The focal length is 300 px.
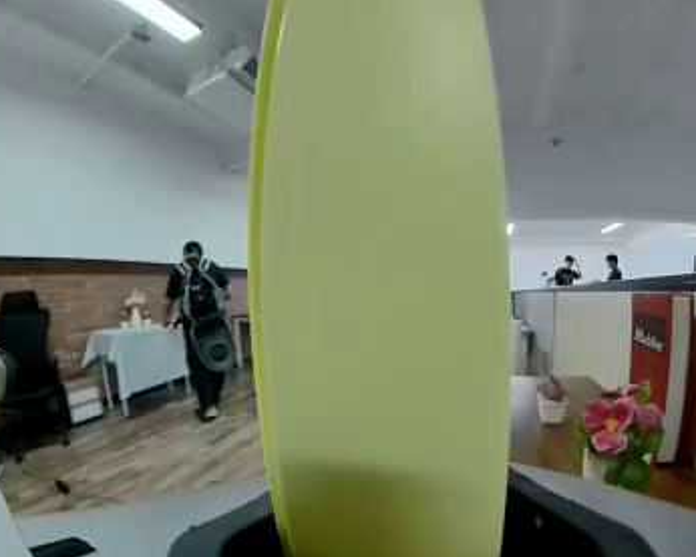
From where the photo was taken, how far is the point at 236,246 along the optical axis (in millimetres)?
4353

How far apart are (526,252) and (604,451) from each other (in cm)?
539.2

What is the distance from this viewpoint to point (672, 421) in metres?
0.236

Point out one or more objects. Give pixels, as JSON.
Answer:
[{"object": "folder", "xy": [383, 308]}]

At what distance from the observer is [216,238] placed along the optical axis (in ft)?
13.275

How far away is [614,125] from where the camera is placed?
10.802 ft

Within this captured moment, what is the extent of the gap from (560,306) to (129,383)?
327.2 cm

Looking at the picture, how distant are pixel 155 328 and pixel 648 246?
7.231 m

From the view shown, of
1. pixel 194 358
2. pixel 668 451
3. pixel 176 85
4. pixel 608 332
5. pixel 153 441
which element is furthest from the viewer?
pixel 176 85

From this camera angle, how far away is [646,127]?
302.4 cm

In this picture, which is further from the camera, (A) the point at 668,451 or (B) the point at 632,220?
(B) the point at 632,220

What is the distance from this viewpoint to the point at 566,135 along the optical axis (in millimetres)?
3698

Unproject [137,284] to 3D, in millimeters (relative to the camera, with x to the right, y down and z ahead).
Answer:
(-2296, 17, 3096)

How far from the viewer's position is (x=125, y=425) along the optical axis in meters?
2.208

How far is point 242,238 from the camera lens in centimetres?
444.6

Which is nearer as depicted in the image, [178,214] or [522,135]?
[178,214]

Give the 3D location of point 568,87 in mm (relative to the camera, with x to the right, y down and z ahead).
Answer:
(2604, -2506, 2917)

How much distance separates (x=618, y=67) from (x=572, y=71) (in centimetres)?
56.2
